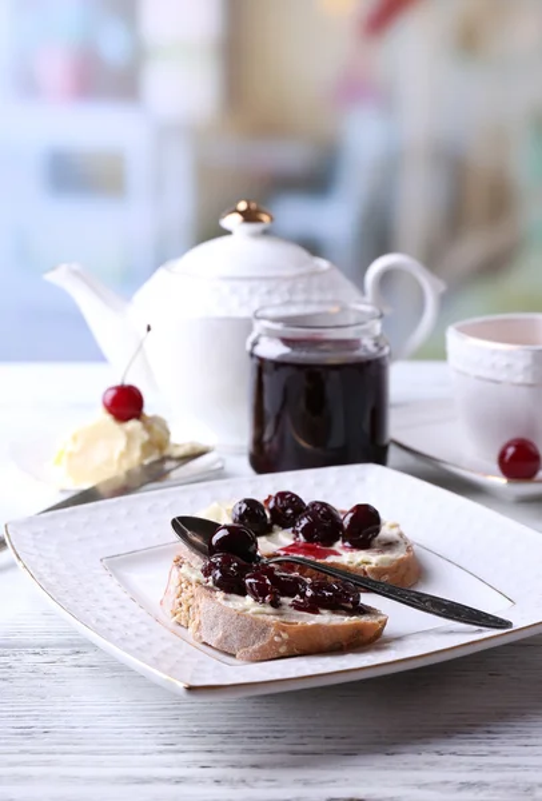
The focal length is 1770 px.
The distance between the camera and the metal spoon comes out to 75cm.
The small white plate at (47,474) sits 97cm from the camera.
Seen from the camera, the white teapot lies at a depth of 101cm.
